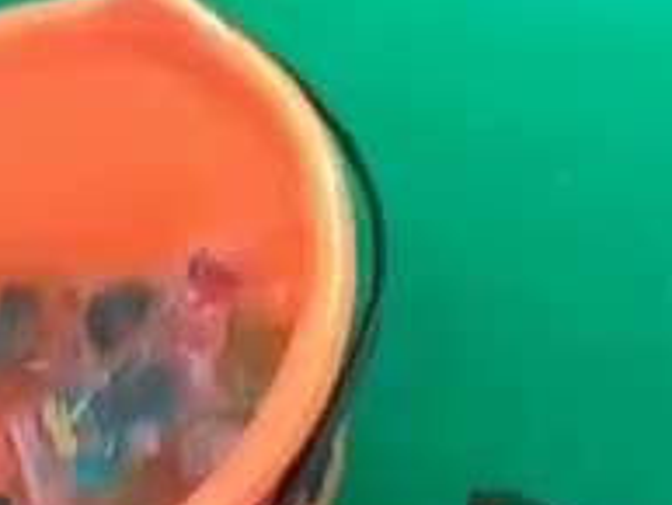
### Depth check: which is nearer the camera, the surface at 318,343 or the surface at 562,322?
surface at 318,343

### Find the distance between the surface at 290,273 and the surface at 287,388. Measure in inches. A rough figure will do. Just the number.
3

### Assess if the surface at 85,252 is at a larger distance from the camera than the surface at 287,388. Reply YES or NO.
YES

